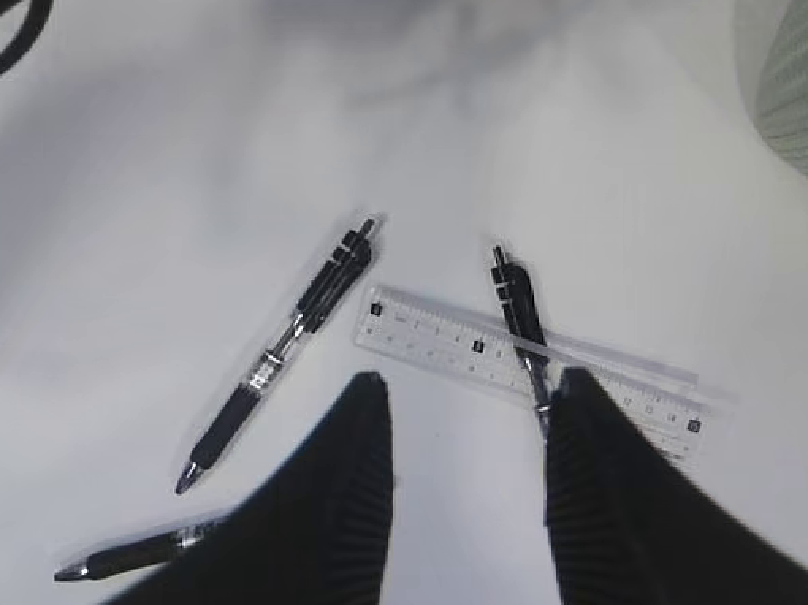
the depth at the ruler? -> Looks like 14.1 inches.
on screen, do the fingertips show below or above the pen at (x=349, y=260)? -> The fingertips appear below the pen at (x=349, y=260) in the shot.
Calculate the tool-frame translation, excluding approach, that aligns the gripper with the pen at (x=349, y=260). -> You'd move 1.9 inches left and 3.3 inches down.
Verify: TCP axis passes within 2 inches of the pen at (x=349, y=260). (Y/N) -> N
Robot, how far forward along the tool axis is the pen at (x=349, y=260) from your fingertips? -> Around 8.5 inches forward.
